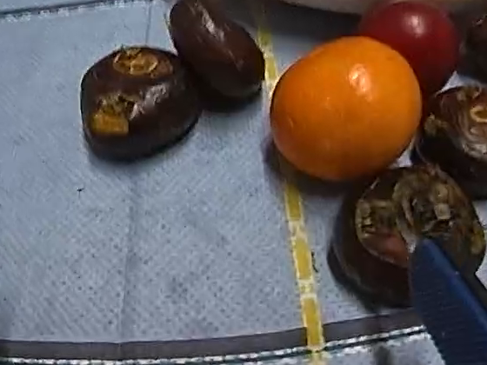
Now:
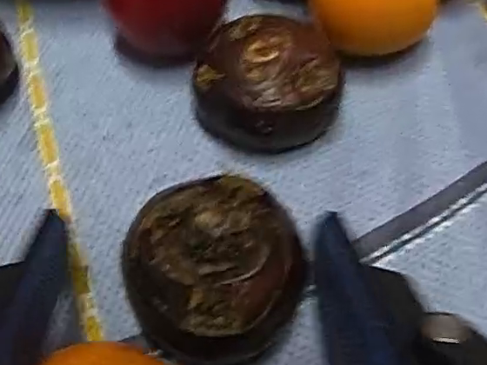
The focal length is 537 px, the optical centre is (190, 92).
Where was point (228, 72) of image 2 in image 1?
[453, 124]
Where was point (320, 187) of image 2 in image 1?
out of view
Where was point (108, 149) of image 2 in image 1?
hidden
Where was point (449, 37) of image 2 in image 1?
out of view
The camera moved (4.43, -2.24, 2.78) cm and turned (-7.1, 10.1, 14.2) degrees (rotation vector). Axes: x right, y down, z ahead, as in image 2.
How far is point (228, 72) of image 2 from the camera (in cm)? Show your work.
Match in image 1: (453, 124)
Lens distortion: too large to triangulate
Depth ≈ 14.1 cm
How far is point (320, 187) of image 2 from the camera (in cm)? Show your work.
Match in image 1: out of view, so can't triangulate
Depth ≈ 14.0 cm
